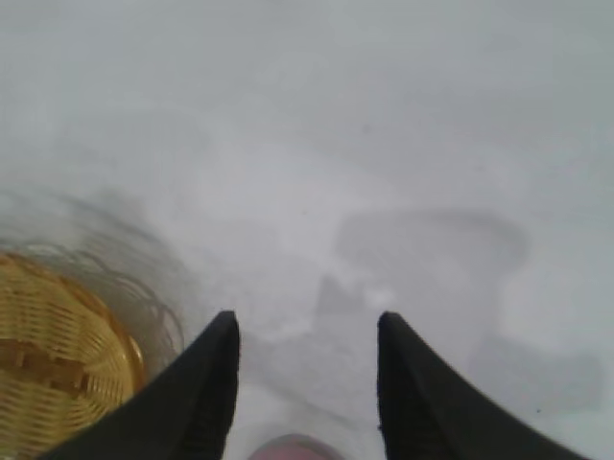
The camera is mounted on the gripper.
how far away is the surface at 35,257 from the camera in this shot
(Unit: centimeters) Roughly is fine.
28 cm
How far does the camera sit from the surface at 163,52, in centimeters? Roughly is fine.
29 cm
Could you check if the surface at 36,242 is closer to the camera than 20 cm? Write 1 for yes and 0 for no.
0
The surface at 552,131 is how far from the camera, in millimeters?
227 mm
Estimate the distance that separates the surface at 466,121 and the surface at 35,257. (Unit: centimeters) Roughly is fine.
25 cm
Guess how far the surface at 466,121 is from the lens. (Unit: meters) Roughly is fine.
0.24 m
